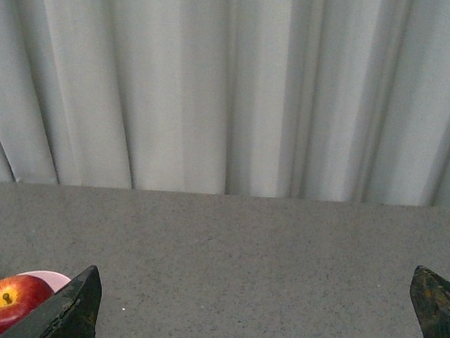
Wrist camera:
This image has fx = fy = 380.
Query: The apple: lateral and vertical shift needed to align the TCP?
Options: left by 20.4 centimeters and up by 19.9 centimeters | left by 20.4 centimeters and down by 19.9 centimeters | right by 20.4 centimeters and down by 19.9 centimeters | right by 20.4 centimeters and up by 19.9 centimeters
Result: left by 20.4 centimeters and down by 19.9 centimeters
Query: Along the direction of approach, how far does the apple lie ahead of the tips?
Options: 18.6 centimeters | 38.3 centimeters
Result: 18.6 centimeters
